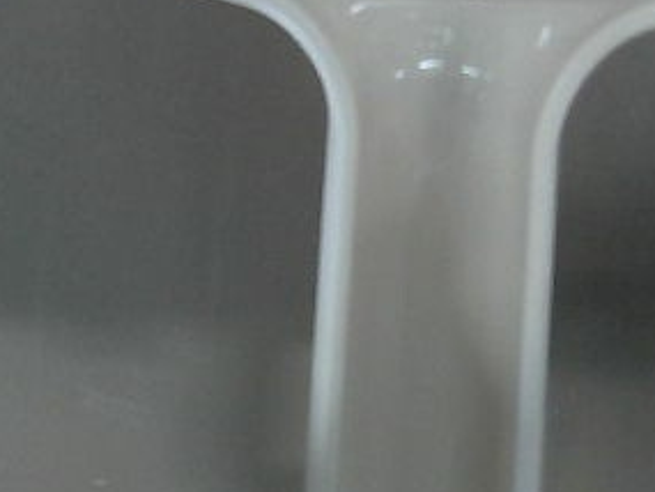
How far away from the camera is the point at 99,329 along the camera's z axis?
8.73 inches

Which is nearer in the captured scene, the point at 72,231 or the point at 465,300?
the point at 465,300

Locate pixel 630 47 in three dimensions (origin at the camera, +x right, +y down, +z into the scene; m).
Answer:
(0.057, -0.038, 0.205)

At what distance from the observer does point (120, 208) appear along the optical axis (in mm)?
216

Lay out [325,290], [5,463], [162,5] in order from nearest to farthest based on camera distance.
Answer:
[325,290] → [162,5] → [5,463]

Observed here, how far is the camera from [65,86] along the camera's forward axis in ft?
0.693

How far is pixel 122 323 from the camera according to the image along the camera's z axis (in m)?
0.221

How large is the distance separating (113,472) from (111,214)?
5.6 centimetres

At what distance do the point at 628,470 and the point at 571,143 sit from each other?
70 millimetres

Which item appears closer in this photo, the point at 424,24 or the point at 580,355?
the point at 424,24

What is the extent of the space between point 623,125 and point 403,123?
3.16 inches

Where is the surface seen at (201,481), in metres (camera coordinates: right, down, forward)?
(-0.027, 0.050, 0.228)

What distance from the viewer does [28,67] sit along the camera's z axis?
0.211 m

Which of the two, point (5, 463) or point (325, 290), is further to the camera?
point (5, 463)

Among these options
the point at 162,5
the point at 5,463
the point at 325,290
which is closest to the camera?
the point at 325,290

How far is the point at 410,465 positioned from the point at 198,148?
8.9 cm

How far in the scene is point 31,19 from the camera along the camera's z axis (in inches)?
8.23

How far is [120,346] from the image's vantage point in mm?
222

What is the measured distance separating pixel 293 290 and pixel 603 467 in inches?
2.96

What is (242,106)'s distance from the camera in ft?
0.691

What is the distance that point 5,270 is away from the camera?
8.65 inches

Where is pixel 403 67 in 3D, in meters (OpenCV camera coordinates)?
(0.010, -0.023, 0.143)

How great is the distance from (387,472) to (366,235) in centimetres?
3.3
